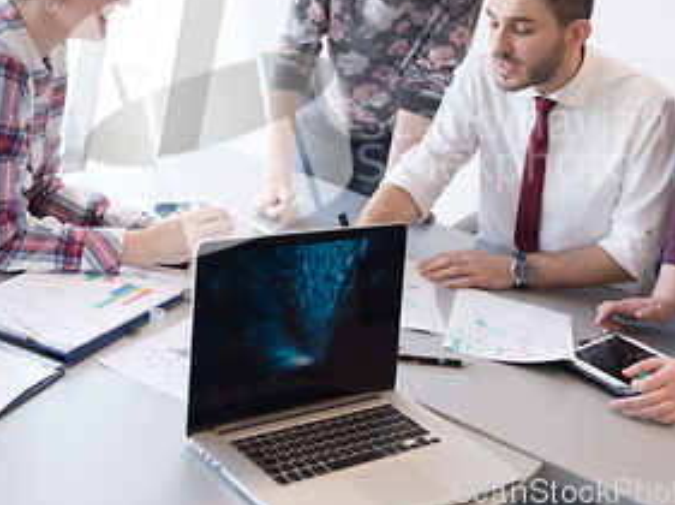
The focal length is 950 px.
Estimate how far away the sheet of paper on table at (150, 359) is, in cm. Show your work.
Opposite edges: (99, 360), (189, 360)
Real size parallel to the image plane ≈ 12.5 cm
Size in the image = 189 - 99 = 90 px
Depth = focal length * real size / size in the image = 950 * 12.5 / 90 = 131.9 cm
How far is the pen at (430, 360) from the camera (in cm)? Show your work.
Opposite edges: (397, 358), (463, 363)
Real size parallel to the image plane ≈ 10.0 cm
Size in the image = sqrt((463 - 397)^2 + (363 - 358)^2) = 66 px
Depth = focal length * real size / size in the image = 950 * 10.0 / 66 = 143.9 cm
